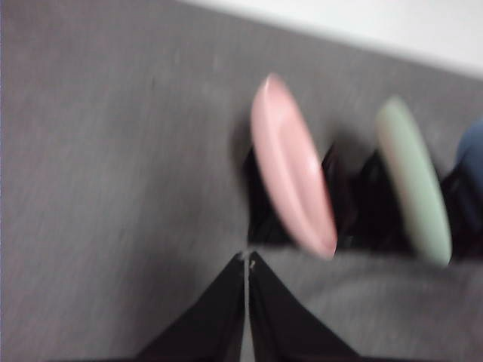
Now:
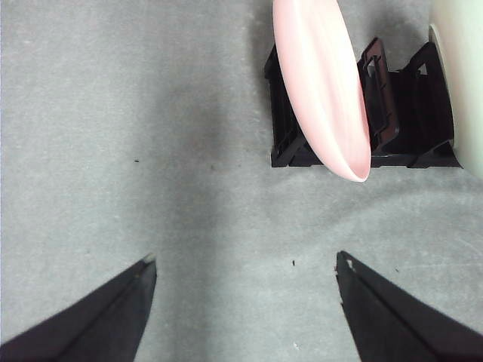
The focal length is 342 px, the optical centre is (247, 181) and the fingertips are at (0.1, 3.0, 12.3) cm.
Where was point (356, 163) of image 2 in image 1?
[324, 238]
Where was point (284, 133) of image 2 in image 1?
[259, 212]
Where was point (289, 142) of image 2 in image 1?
[263, 221]
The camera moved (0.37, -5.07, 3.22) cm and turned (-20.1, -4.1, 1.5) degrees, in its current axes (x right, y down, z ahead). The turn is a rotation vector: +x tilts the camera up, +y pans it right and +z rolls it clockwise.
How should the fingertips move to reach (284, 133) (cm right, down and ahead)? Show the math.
Match in image 1: (259, 212)
Lens distortion: small
Corrected for the turn = (259, 212) rotated by (20.1, 4.1, -1.5) degrees = (284, 89)
Disparity in y = 89 - 133 = -44 px
Pixels from centre = 89 - 181 = -92 px
Depth = (focal length * move down - pixels from centre * move ahead) / disparity = (342 * (-5.07) - (-92) * 3.22) / (-44) = (-1733.94 - (-296.24)) / (-44) = -1437.7 / (-44) = 32.7 cm
Right of the camera = (x - centre x) * depth / focal length = (284 - 247) * 32.7 / 342 = 3.5 cm
Down from the camera = (y - centre y) * depth / focal length = (133 - 181) * 32.7 / 342 = -4.6 cm
From the fingertips = (right, down, depth) - fingertips = (3.5, -4.6, 32.7) - (0.1, 3.0, 12.3) = (3.4, -7.6, 20.4) cm
Between the fingers? no
